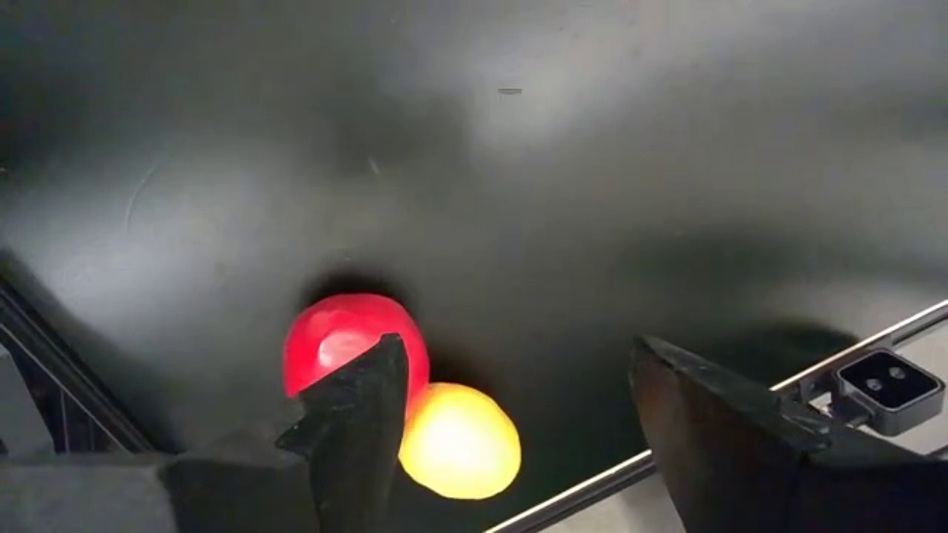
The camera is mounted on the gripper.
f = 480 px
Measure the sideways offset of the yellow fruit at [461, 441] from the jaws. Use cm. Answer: Measured left/right from the fingertips, the yellow fruit at [461, 441] sits 1.9 cm left.
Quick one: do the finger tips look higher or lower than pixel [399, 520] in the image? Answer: In the image, the finger tips appear higher than pixel [399, 520].
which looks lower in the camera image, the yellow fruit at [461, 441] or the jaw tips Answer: In the camera image, the yellow fruit at [461, 441] appears lower than the jaw tips.
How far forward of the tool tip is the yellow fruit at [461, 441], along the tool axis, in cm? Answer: Moving straight along its axis, the tool tip reaches the level of the yellow fruit at [461, 441] after 10.5 cm.
